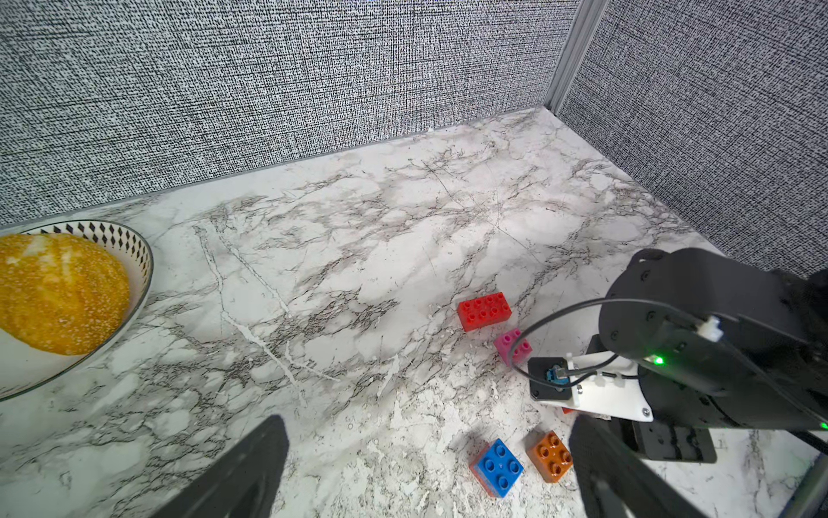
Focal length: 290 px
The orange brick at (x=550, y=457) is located 25.9cm from the end effector's fingertips.
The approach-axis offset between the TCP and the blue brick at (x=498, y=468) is 9.3cm.
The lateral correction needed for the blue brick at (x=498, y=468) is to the right.
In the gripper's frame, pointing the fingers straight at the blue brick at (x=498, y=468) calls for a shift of 6.8cm to the right and 18.3cm down.
